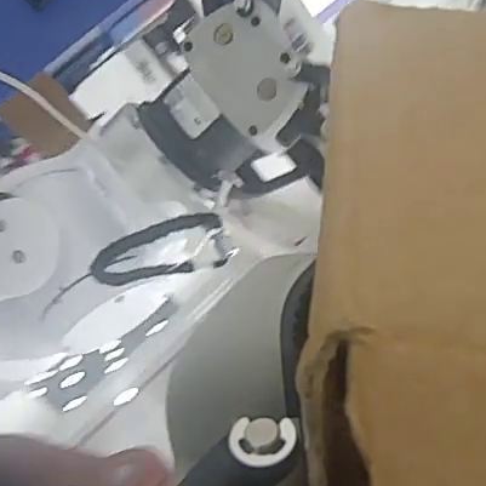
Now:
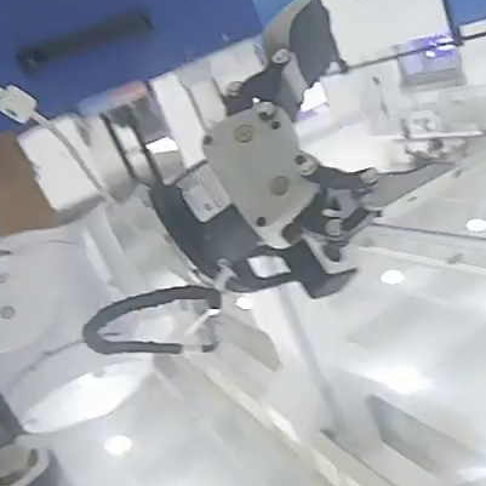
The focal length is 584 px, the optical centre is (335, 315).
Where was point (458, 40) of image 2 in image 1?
out of view
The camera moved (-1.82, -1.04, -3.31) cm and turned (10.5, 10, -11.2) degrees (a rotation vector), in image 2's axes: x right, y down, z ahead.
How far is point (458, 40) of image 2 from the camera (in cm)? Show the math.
Match in image 1: out of view, so can't triangulate
Estimated depth ≈ 391.6 cm
